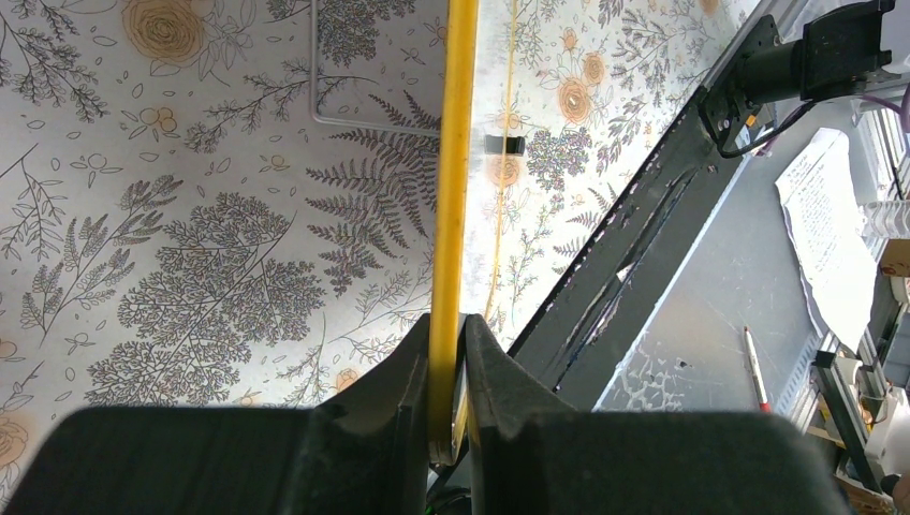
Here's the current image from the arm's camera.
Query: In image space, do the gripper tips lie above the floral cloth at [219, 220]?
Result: no
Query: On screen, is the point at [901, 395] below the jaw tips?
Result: yes
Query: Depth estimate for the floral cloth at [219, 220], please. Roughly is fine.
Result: 11 inches
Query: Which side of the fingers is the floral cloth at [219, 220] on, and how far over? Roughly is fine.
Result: 6 inches left
